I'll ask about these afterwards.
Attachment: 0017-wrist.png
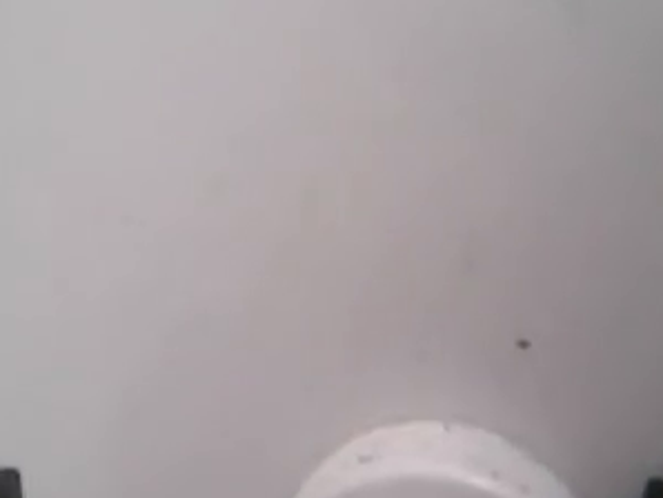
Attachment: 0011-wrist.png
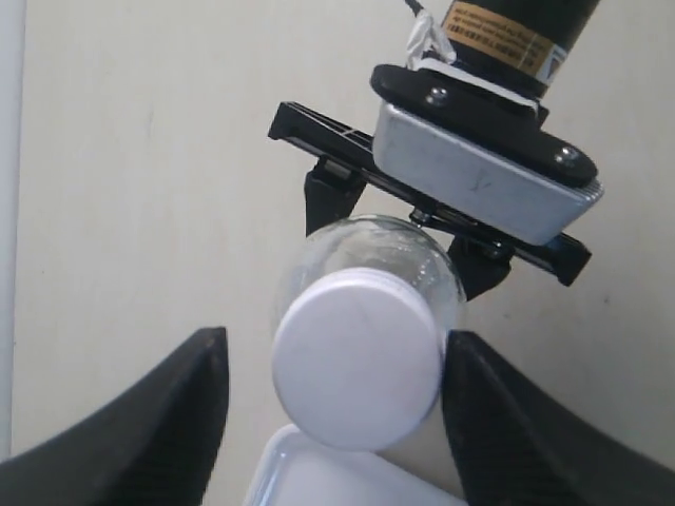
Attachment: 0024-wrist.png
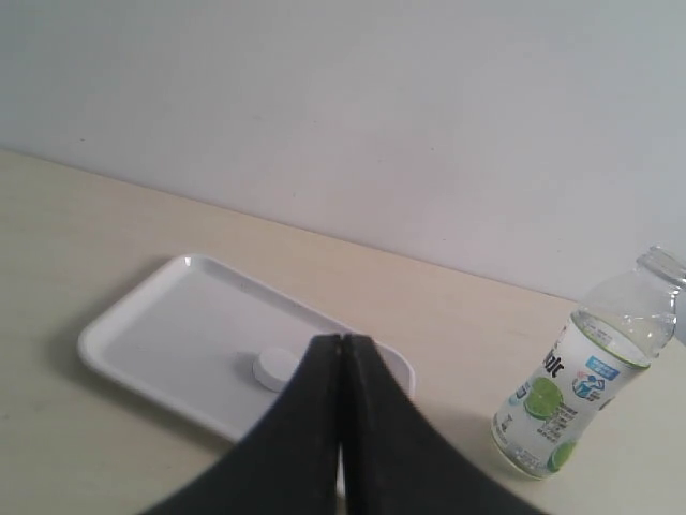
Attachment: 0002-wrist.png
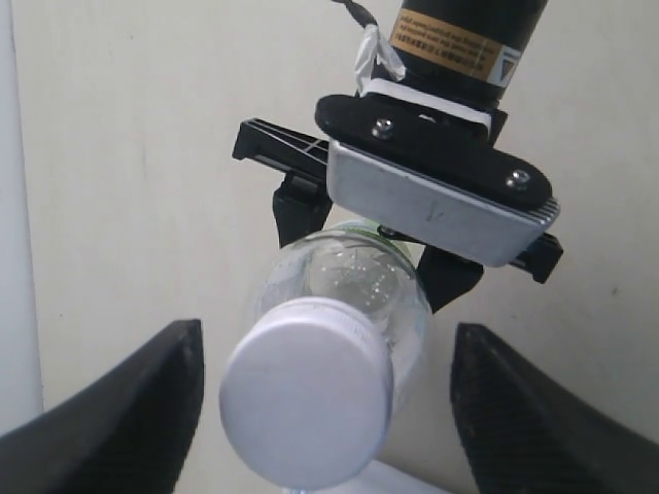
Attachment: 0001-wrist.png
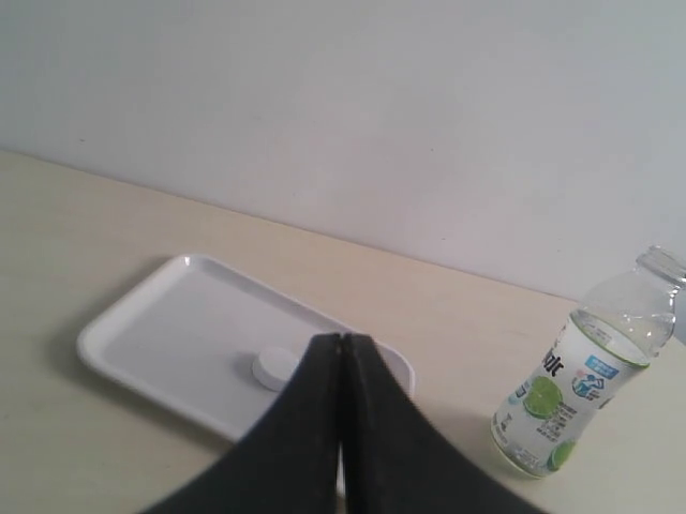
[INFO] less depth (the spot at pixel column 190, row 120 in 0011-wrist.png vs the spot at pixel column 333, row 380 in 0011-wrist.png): the spot at pixel column 333, row 380 in 0011-wrist.png
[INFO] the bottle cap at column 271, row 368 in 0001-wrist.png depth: 0.428 metres
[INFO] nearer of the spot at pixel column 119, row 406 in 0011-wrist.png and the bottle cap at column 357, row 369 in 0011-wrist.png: the spot at pixel column 119, row 406 in 0011-wrist.png
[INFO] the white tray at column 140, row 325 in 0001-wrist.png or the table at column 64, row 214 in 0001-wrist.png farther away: the table
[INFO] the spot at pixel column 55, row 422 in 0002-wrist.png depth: 0.075 metres
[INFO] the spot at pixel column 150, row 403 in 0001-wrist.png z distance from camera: 0.369 metres
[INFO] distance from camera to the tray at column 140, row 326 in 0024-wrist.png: 0.426 metres
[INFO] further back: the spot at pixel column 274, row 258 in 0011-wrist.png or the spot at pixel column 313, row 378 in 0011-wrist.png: the spot at pixel column 274, row 258 in 0011-wrist.png
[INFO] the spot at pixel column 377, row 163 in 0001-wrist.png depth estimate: 0.690 metres
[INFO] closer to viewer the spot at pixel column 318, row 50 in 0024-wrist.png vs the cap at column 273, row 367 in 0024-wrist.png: the cap at column 273, row 367 in 0024-wrist.png
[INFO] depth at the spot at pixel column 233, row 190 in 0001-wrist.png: 0.674 metres
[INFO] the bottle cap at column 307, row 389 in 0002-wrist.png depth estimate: 0.111 metres
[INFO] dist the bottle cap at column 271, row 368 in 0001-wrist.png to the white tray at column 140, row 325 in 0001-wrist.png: 0.110 metres
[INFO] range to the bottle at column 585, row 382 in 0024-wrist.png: 0.418 metres
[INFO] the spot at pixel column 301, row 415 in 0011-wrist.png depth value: 0.118 metres
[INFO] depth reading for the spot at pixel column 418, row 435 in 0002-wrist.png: 0.323 metres
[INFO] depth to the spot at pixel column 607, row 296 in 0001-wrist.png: 0.406 metres
